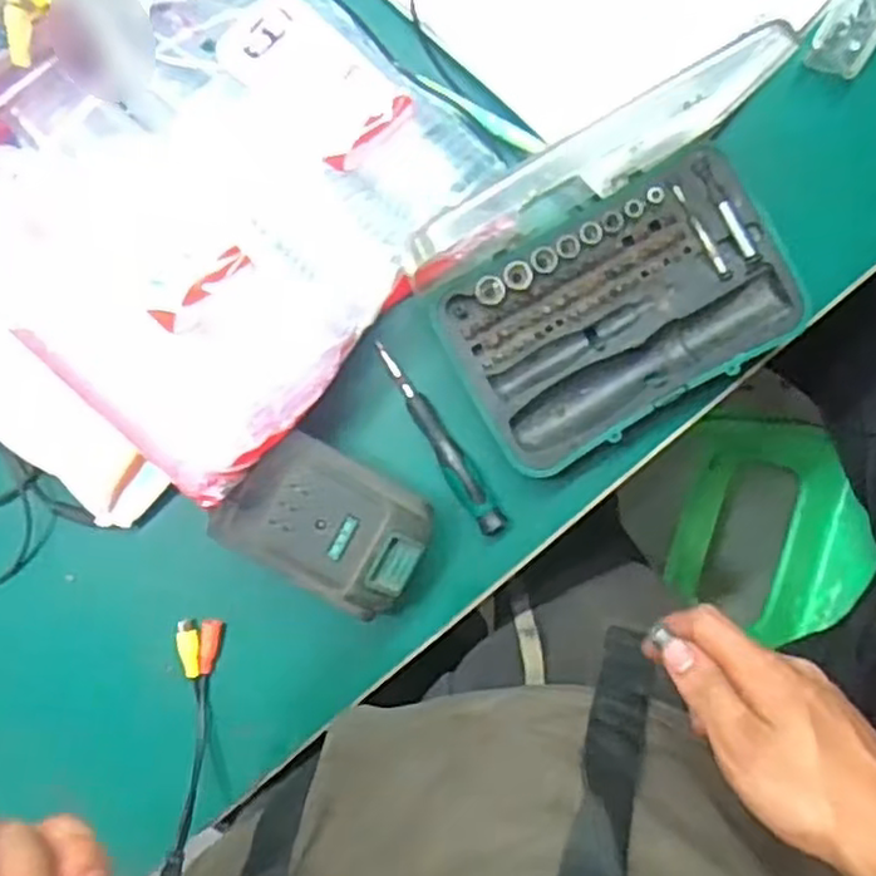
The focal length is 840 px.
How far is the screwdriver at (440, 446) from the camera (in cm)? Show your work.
Edges: (378, 341), (497, 535)
Real size across the view: about 13.6 cm
Apparent size = sqrt((497 - 378)^2 + (535 - 341)^2) = 228 px
Depth = focal length * real size / apparent size = 840 * 13.6 / 228 = 50.1 cm
